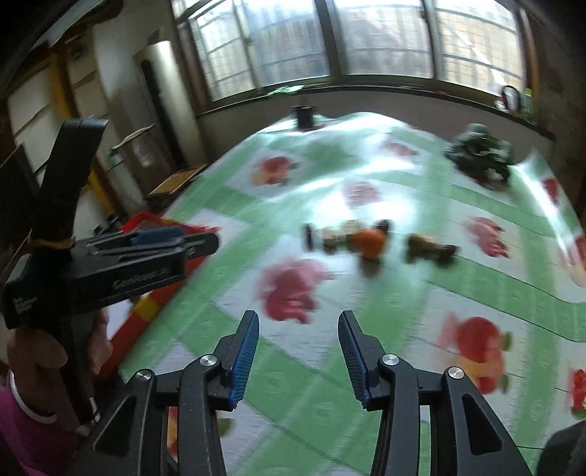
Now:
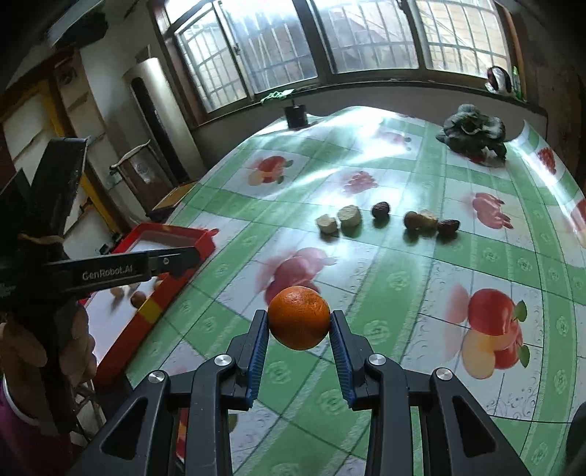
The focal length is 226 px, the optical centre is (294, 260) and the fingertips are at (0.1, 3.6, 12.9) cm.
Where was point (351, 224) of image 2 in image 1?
[354, 238]
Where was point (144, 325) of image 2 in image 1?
[140, 323]
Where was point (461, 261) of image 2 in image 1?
[456, 287]
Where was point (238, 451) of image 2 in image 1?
[232, 453]
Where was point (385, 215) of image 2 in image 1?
[387, 232]
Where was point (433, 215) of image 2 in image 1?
[433, 238]
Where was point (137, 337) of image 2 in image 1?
[131, 335]
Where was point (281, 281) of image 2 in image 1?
[280, 291]
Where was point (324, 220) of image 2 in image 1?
[328, 232]
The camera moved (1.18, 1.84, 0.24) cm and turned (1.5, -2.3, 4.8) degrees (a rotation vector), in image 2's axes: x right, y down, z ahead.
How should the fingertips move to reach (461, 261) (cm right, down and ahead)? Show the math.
Match in image 1: (456, 287)
Lens distortion: too large to triangulate
Depth: about 19.1 cm
Right of the camera: about 17.5 cm
Down from the camera: about 0.1 cm
Offset = (right, down, depth) - fingertips = (17.5, 0.1, 19.1) - (0.1, 3.6, 12.9) = (17.4, -3.5, 6.2) cm
Is that point where the fingertips would close? no
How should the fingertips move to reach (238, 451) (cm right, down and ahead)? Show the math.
Match in image 1: (232, 453)
Lens distortion: too large to triangulate
Depth: about 12.7 cm
Right of the camera: about -4.5 cm
Down from the camera: about 15.1 cm
Offset = (right, down, depth) - fingertips = (-4.5, 15.1, 12.7) - (0.1, 3.6, 12.9) = (-4.6, 11.5, -0.2) cm
Is that point where the fingertips would close? no
